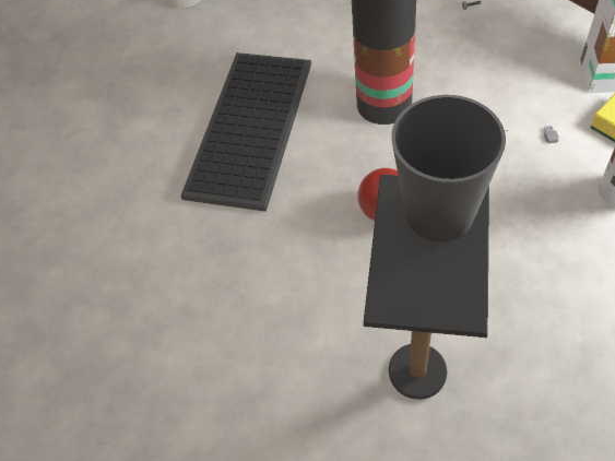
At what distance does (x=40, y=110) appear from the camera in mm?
1182

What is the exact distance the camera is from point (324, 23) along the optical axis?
1.234 metres

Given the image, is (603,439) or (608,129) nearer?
(603,439)

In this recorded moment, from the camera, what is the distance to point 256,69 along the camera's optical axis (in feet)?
3.834

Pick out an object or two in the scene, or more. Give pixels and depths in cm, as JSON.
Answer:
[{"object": "cup", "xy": [446, 153], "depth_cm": 62.4}, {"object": "keyboard", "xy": [248, 132], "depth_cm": 109.2}]

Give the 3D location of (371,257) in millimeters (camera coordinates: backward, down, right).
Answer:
(-627, 24, 57)

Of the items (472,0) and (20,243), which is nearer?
(20,243)

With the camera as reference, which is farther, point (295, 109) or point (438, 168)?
point (295, 109)

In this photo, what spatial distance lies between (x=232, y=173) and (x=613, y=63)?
0.591m

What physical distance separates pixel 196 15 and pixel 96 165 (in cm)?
35.5

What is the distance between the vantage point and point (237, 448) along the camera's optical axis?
33.43 inches

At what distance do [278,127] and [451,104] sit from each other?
0.540 meters

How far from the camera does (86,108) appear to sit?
3.855ft

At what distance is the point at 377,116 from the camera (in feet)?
3.557

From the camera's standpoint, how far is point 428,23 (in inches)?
47.64

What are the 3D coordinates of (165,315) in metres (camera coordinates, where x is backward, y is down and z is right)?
(-0.955, 0.114, -0.190)

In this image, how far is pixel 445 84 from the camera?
3.710ft

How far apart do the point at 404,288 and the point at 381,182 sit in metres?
0.115
